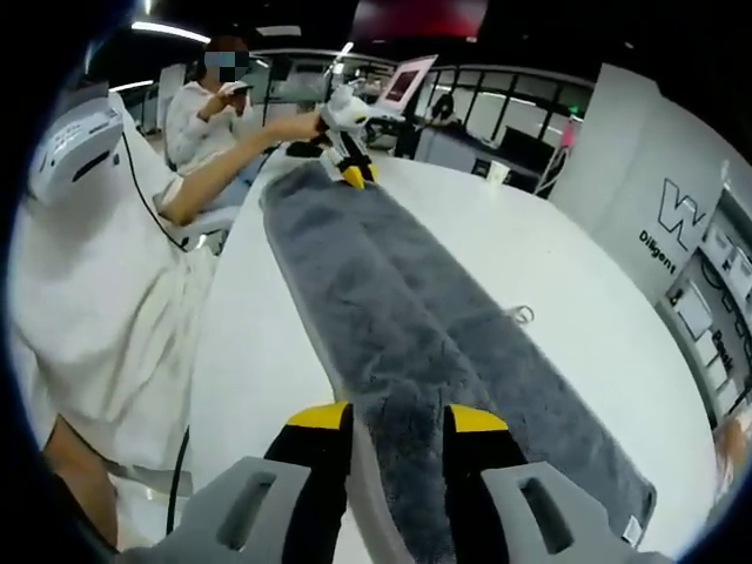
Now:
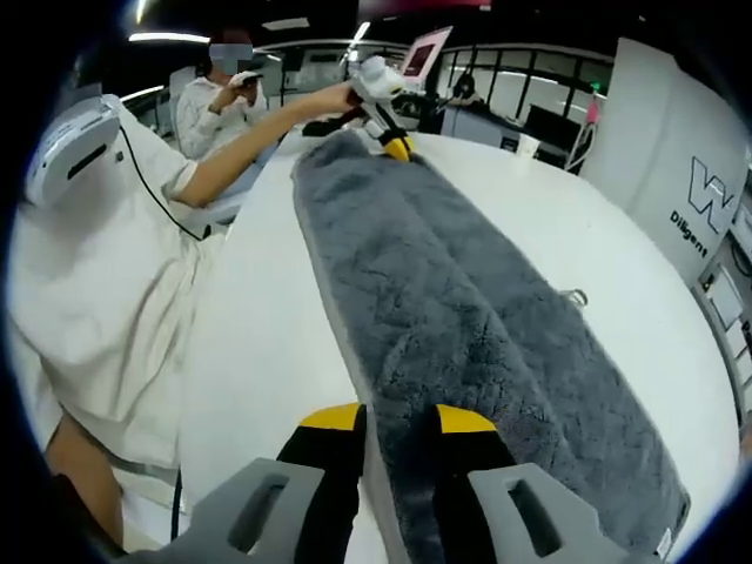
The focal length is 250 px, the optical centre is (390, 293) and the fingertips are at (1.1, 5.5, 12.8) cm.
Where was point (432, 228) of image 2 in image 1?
[392, 260]
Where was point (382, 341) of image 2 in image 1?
[358, 360]
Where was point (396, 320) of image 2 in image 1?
[369, 343]
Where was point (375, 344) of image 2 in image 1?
[353, 363]
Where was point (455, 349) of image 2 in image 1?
[416, 365]
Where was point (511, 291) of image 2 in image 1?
[461, 314]
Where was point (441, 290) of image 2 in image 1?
[402, 317]
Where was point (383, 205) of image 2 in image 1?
[348, 238]
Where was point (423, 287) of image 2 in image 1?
[389, 314]
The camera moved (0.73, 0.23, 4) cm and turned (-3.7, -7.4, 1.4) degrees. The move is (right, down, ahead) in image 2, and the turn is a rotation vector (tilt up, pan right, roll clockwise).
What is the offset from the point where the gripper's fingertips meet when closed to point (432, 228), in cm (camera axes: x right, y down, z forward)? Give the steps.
Same point in image 1: (392, 260)
Lens distortion: too large to triangulate
Depth ≈ 24.0 cm
Right of the camera ≈ 4.2 cm
Down from the camera ≈ -6.5 cm
Offset = (right, down, depth) - fingertips = (4.2, -6.5, 24.0) - (1.1, 5.5, 12.8) = (3.1, -12.0, 11.2) cm
Between the fingers? no
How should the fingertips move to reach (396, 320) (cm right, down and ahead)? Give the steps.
Same point in image 1: (369, 343)
Lens distortion: small
Without the rotation = (369, 343) rotated by (3.7, 7.4, -1.4) degrees = (402, 326)
Shift in x = 402 - 396 = 6 px, too small to triangulate
Depth ≈ 15.8 cm
Right of the camera = (x - centre x) · depth / focal length = (396 - 390) · 15.8 / 250 = 0.4 cm
Down from the camera = (y - centre y) · depth / focal length = (320 - 293) · 15.8 / 250 = 1.7 cm
Offset = (right, down, depth) - fingertips = (0.4, 1.7, 15.8) - (1.1, 5.5, 12.8) = (-0.7, -3.8, 3.0) cm
Between the fingers? no
